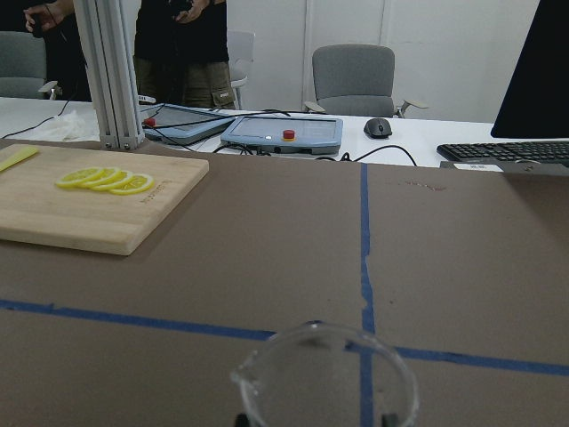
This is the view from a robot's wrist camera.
- the spot at pixel <430, 339>-the spot at pixel <129, 187> closer to camera: The spot at pixel <430, 339>.
- the spot at pixel <368, 111>-the spot at pixel <295, 406> closer to camera: The spot at pixel <295, 406>.
- the spot at pixel <398, 204>-the spot at pixel <329, 48> closer to camera: The spot at pixel <398, 204>.
- the spot at pixel <474, 268> depth value: 41.1 cm.
- est. distance the spot at pixel <329, 48> to the spot at pixel <430, 339>: 189.7 cm.
